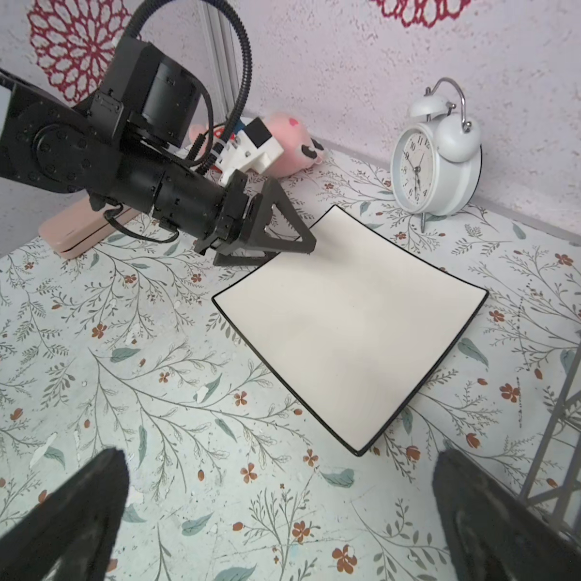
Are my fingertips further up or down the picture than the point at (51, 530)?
Up

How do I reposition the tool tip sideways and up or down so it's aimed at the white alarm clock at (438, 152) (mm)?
Right: 176 millimetres, up: 46 millimetres

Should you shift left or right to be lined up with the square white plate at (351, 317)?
Right

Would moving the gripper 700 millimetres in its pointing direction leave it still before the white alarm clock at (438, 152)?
No

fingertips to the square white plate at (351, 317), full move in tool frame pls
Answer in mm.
Right: 81 millimetres, down: 109 millimetres, forward: 245 millimetres

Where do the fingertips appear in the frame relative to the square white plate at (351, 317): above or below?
Below

